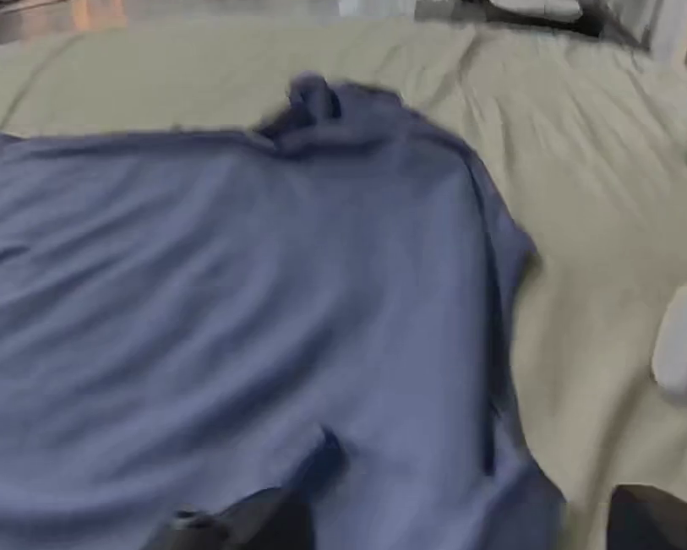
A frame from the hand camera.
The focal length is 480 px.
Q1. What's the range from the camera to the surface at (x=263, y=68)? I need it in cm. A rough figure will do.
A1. 55 centimeters

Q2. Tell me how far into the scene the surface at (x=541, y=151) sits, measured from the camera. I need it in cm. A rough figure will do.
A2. 39 centimeters

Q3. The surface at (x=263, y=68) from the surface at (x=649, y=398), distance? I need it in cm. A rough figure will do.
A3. 53 centimeters

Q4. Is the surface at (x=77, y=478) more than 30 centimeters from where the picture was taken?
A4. no

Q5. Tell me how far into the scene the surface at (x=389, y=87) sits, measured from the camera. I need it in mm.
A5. 493 millimeters

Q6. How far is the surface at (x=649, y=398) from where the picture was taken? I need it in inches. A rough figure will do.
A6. 8 inches

